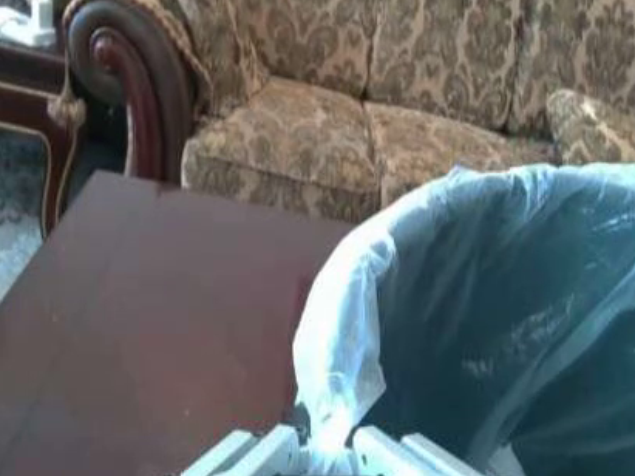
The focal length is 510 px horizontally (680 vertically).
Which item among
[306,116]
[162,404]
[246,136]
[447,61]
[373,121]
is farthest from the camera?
[447,61]

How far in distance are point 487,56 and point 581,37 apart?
0.34 meters

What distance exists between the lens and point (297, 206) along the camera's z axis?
1363 mm

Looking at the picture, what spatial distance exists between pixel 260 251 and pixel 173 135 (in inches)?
23.93

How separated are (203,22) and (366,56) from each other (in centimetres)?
69.4

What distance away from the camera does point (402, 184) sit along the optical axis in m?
1.36

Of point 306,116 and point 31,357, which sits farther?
point 306,116

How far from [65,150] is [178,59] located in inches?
16.88

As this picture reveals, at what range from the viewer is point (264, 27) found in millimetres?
1800

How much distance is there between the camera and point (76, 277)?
2.311ft

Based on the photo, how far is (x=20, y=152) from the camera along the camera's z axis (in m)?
1.95

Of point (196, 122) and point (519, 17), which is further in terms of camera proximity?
point (519, 17)

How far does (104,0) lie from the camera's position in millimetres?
1242

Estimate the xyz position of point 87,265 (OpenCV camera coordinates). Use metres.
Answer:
(-0.343, 0.030, 0.730)

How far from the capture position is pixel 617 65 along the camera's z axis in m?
1.90

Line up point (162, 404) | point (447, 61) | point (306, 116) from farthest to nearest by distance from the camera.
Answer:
point (447, 61) > point (306, 116) > point (162, 404)

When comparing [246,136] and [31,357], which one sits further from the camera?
[246,136]

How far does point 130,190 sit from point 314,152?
593mm

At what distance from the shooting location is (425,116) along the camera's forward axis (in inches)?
72.18

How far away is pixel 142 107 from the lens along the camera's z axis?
4.283 feet

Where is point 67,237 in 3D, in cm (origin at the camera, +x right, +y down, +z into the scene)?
(-39.2, -0.1, 76.6)

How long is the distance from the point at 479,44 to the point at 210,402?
1619 millimetres

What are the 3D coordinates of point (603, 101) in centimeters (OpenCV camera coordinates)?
(105.9, -38.0, 191.7)
